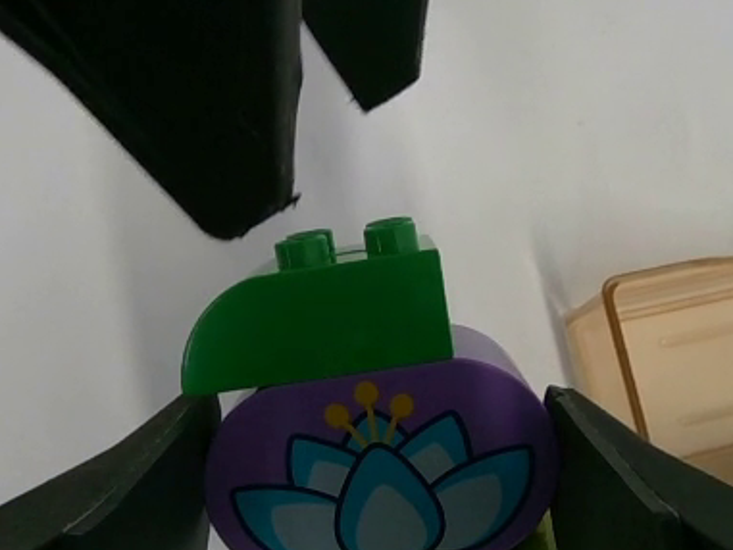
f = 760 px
1. Check which of the spot at pixel (243,70) and the spot at pixel (268,299) is farther from the camera.
spot at pixel (268,299)
2. how about the spot at pixel (710,135), is it farther than 100 mm from the camera
Yes or no?
Yes
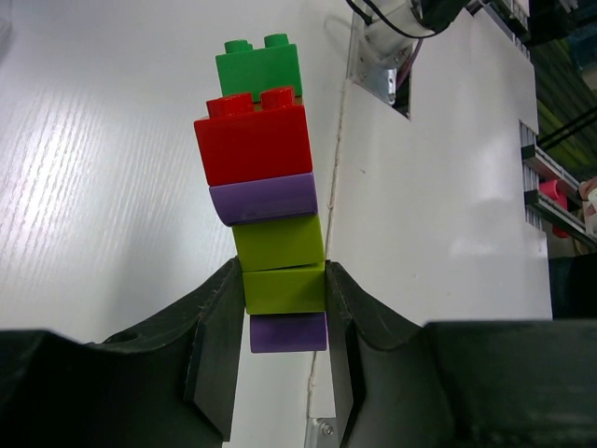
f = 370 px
3. Check which of the spot at pixel (213,78) and the spot at pixel (333,282) is farther from the camera.
spot at pixel (213,78)
4. how about the spot at pixel (81,337), is it farther than 110 mm from the camera
Yes or no?
Yes
